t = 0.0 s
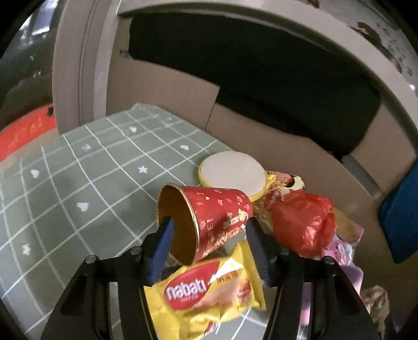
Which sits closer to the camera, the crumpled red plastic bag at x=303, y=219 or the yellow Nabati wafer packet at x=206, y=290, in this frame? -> Looks like the yellow Nabati wafer packet.
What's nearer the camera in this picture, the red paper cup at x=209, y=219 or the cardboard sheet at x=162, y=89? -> The closer one is the red paper cup.
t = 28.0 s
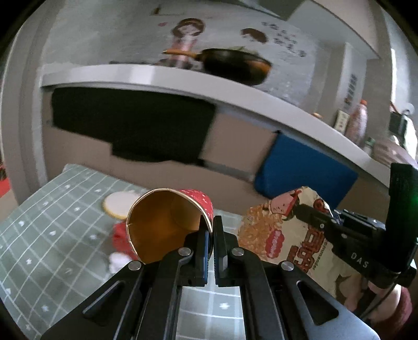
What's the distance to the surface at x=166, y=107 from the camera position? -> Estimated at 35.5 centimetres.
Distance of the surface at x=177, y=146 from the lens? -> Around 39.3 centimetres.
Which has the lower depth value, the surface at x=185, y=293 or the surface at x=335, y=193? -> It's the surface at x=185, y=293.
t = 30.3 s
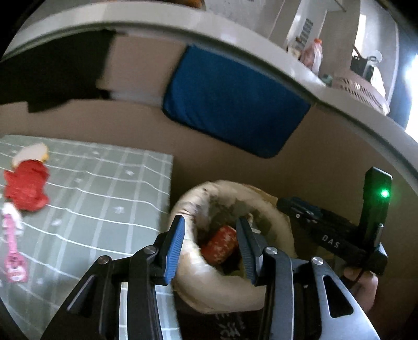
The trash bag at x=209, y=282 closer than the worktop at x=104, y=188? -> Yes.
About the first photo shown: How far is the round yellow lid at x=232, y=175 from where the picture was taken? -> The camera is 23.0 centimetres from the round yellow lid at x=232, y=175.
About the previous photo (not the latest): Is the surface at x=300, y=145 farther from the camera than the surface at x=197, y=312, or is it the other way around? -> My answer is the surface at x=300, y=145.
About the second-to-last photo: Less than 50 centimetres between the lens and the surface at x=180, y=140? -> Yes.
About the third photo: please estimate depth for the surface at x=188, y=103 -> It's roughly 32.2 centimetres from the lens.
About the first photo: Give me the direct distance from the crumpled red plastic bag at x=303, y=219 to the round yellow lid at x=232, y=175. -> Looks like 11.6 centimetres.
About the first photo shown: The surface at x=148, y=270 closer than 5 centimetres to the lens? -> No.
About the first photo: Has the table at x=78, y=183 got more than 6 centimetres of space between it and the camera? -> Yes.
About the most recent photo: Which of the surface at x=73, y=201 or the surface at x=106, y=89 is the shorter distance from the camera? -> The closer one is the surface at x=73, y=201.
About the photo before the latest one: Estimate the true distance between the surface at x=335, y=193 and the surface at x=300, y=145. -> About 23.5 centimetres, straight-line.
